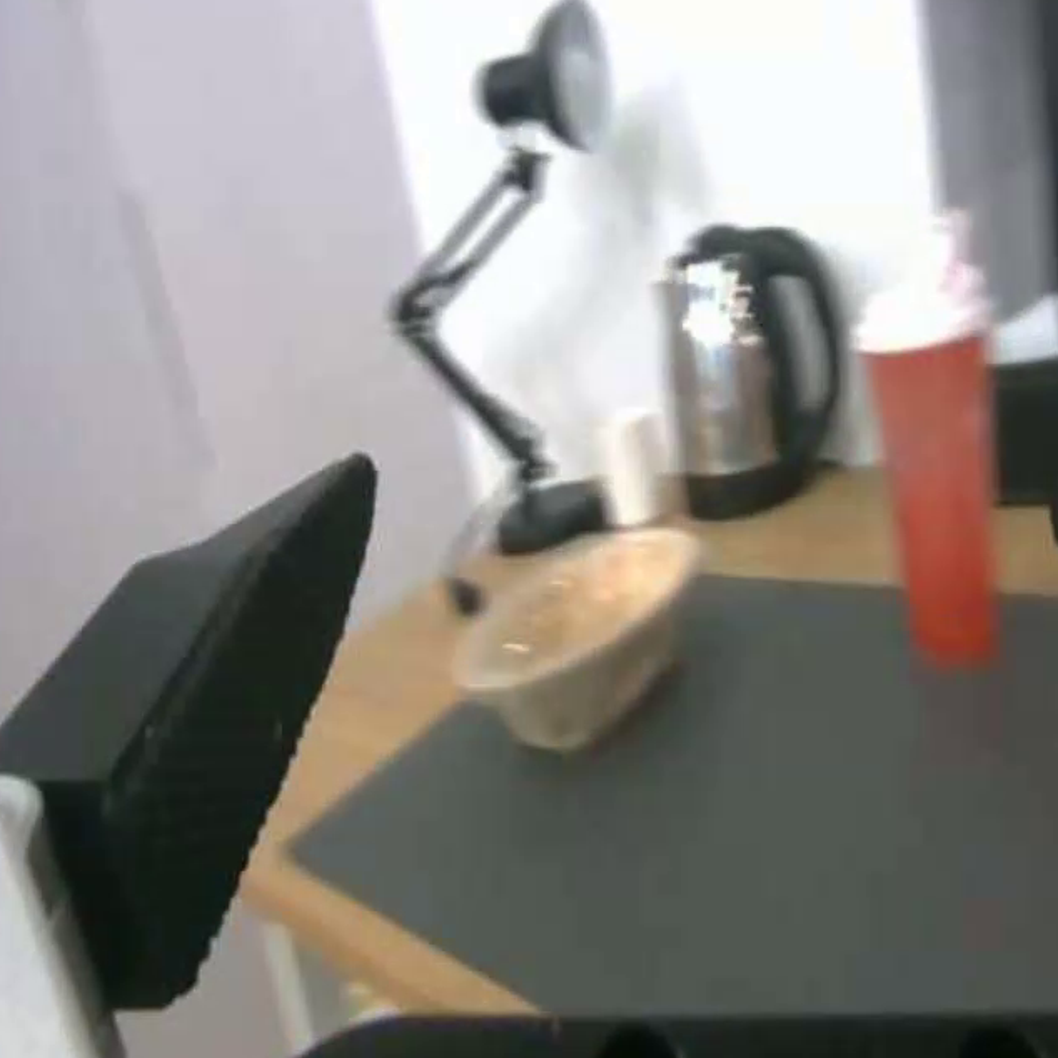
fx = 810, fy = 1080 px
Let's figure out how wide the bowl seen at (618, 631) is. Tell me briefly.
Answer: The width of the bowl seen at (618, 631) is 130 millimeters.
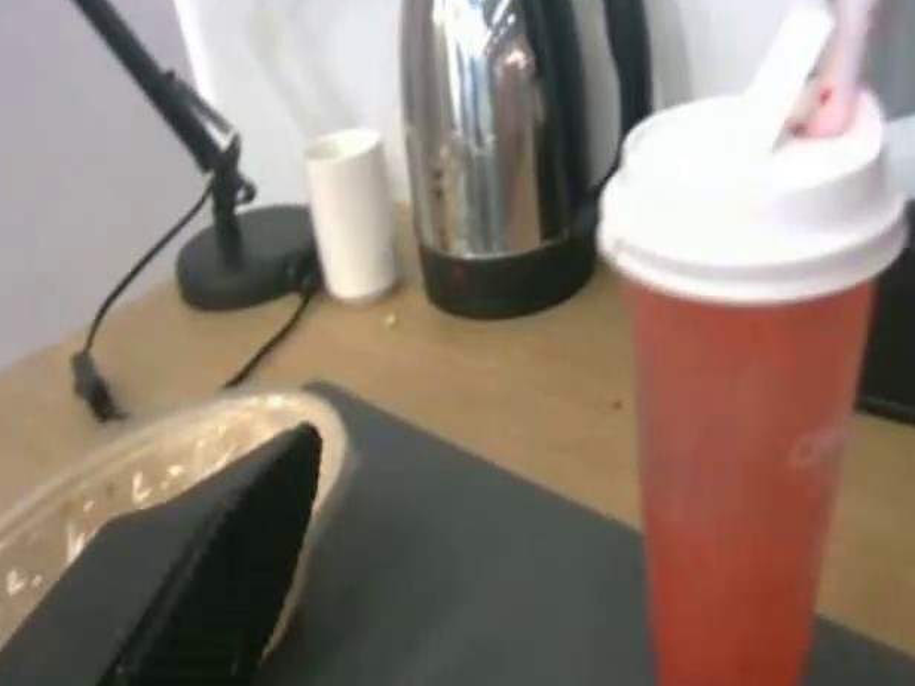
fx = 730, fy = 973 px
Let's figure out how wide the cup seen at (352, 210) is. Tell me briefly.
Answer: The width of the cup seen at (352, 210) is 67 millimeters.
